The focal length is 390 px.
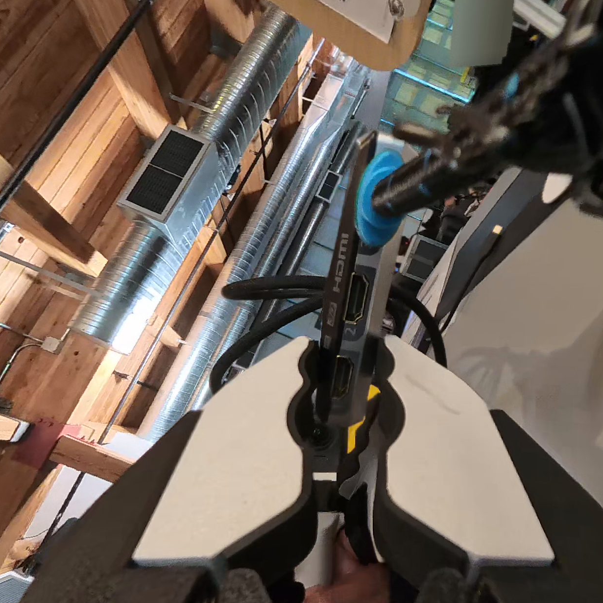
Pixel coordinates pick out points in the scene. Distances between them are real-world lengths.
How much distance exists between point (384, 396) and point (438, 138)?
5.9 cm

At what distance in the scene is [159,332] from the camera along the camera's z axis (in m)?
4.264

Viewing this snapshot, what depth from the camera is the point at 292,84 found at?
219.87 inches

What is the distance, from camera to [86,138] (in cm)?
318.6

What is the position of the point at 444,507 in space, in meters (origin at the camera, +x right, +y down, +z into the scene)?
(0.026, 0.037, 0.063)

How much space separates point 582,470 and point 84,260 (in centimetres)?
322.2

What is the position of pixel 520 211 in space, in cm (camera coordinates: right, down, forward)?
(19.7, -7.8, 34.7)

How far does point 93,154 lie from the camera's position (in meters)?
3.304

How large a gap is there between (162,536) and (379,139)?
0.342ft

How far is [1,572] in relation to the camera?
328.2cm

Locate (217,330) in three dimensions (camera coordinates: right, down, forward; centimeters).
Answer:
(-100.7, 42.0, 514.0)

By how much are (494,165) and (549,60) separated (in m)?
0.013

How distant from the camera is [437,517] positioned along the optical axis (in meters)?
0.061

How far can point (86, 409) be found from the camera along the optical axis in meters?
3.177

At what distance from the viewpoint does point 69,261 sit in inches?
121.51

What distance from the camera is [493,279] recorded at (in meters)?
0.337
